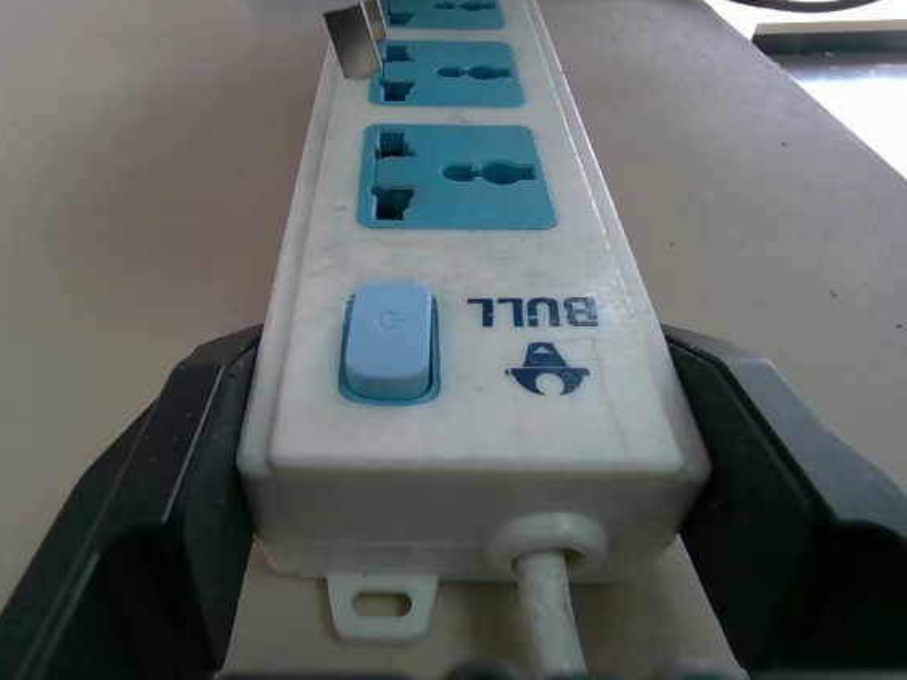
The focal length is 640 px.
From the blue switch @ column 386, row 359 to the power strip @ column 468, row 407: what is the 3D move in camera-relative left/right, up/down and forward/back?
right 1.0 centimeters, then down 0.6 centimeters, then back 0.1 centimeters
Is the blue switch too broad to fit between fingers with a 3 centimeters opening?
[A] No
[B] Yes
A
